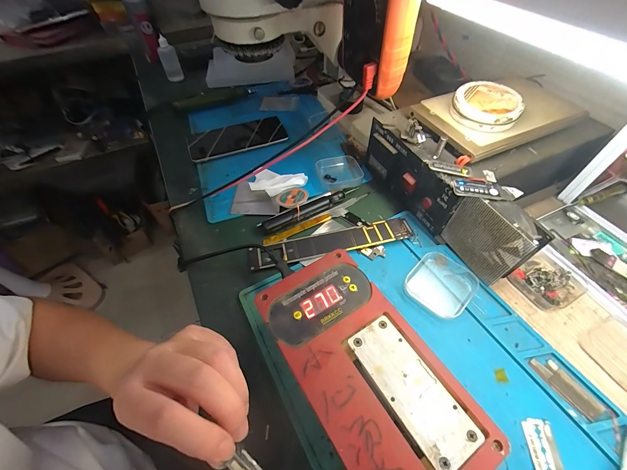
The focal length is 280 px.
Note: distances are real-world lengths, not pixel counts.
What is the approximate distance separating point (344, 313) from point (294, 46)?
643 millimetres

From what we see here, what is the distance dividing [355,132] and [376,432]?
0.421 m

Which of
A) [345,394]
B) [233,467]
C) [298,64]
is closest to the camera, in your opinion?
[233,467]

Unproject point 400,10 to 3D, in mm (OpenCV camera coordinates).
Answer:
(72, -187, 231)

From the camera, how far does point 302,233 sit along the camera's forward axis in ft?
1.170

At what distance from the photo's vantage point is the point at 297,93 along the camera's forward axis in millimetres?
548

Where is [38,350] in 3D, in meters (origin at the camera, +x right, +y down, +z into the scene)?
(-0.284, 0.119, 0.286)

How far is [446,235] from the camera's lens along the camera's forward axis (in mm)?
334

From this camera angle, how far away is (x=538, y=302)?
303mm

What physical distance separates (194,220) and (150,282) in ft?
2.885

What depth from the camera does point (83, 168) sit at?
1210 mm

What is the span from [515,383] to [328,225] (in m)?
0.249

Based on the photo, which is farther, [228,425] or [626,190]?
[626,190]

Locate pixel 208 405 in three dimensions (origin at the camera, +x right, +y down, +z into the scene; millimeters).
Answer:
(-64, 104, 169)

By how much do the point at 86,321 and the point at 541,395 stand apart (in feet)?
1.509

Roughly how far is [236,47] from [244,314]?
1.011 feet

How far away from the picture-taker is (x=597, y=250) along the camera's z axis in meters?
0.330

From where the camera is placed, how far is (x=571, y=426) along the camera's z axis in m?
0.232

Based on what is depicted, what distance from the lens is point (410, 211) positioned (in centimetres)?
36.8

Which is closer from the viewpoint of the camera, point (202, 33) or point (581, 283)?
point (581, 283)

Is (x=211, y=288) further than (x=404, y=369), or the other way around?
(x=211, y=288)

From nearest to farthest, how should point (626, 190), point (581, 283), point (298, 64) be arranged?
point (581, 283), point (626, 190), point (298, 64)

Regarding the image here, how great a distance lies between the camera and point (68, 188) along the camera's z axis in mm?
1247
